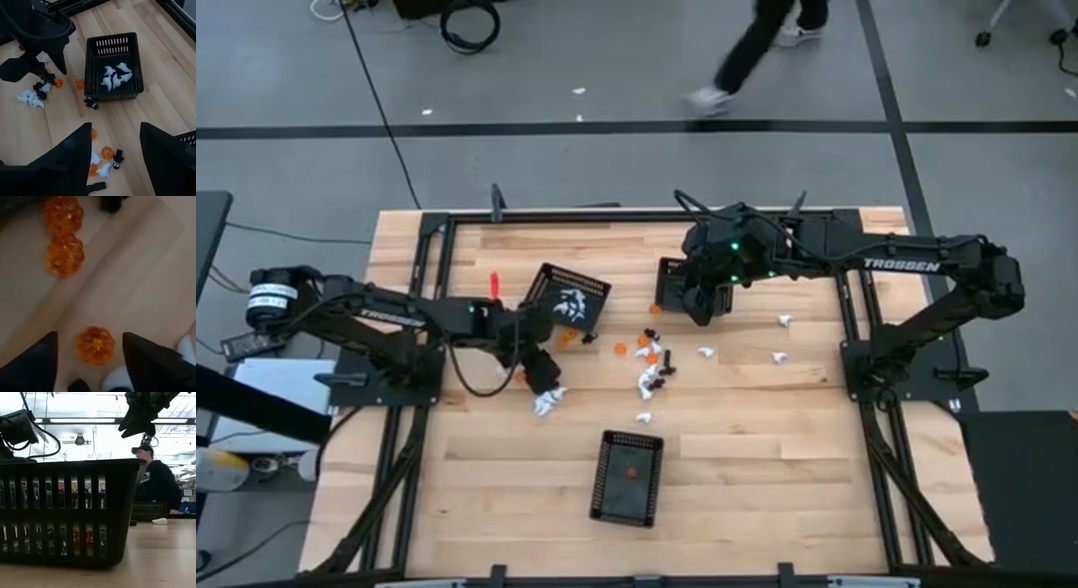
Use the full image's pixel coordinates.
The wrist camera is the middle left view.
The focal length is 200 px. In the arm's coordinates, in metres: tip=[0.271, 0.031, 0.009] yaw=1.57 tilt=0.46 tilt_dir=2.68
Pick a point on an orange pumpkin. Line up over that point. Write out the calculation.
Orange pumpkin: at (95, 345)
Spot straight below the gripper: (90, 341)
Offset right in the picture ≈ 0.003 m
Offset up in the picture ≈ -0.002 m
Picture right, in the arm's axes = (cos(yaw), sin(yaw)) = (cos(1.57), sin(1.57)) = (0.001, 1.000)
Picture up, in the arm's axes = (-sin(yaw), cos(yaw)) = (-1.000, 0.001)
Move = offset right * picture right + offset up * picture up = 0.003 * (0.001, 1.000) + (-0.002) * (-1.000, 0.001) = (0.002, 0.003) m
New position = tip + move = (0.271, 0.031) + (0.002, 0.003) = (0.273, 0.034) m
Distance to move = sqrt(0.002^2 + 0.003^2) = 0.004 m
Already lined up (within 0.02 m)? 0.004 < 0.02, so yes
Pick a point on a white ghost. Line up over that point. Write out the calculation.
White ghost: at (119, 379)
Spot straight below the gripper: (90, 341)
Offset right in the picture ≈ 0.020 m
Offset up in the picture ≈ -0.024 m
Picture right, in the arm's axes = (cos(yaw), sin(yaw)) = (cos(1.57), sin(1.57)) = (0.001, 1.000)
Picture up, in the arm's axes = (-sin(yaw), cos(yaw)) = (-1.000, 0.001)
Move = offset right * picture right + offset up * picture up = 0.020 * (0.001, 1.000) + (-0.024) * (-1.000, 0.001) = (0.024, 0.020) m
New position = tip + move = (0.271, 0.031) + (0.024, 0.020) = (0.295, 0.051) m
Distance to move = sqrt(0.024^2 + 0.020^2) = 0.031 m
Already lined up (within 0.02 m)? 0.031 >= 0.02, so no
